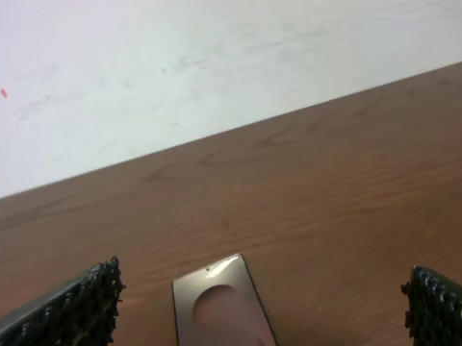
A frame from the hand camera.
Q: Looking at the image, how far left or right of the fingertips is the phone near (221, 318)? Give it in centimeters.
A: left: 4.1
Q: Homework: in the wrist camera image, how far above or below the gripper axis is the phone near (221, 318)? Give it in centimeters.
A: down: 16.0
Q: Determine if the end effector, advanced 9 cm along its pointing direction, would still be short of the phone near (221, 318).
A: Yes
